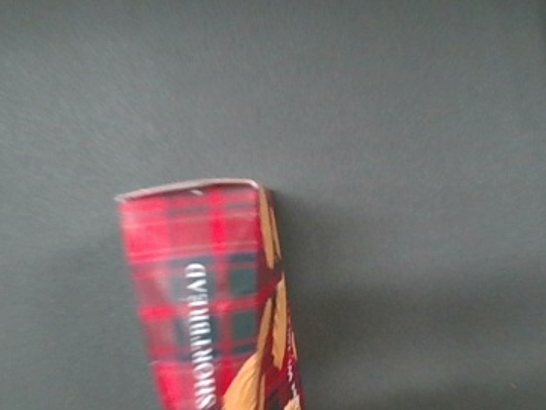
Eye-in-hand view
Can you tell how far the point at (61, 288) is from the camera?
The depth of the point at (61, 288) is 10.5 inches.

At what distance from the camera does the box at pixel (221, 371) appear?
From where the picture was taken, the box at pixel (221, 371) is about 6.2 inches away.

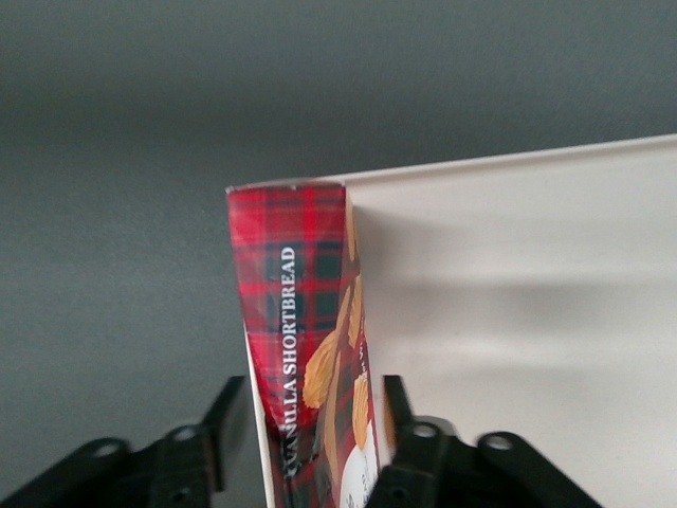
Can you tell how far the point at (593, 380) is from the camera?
The depth of the point at (593, 380) is 9.5 inches.

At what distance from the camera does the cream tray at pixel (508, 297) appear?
From where the picture was taken, the cream tray at pixel (508, 297) is about 9.5 inches away.

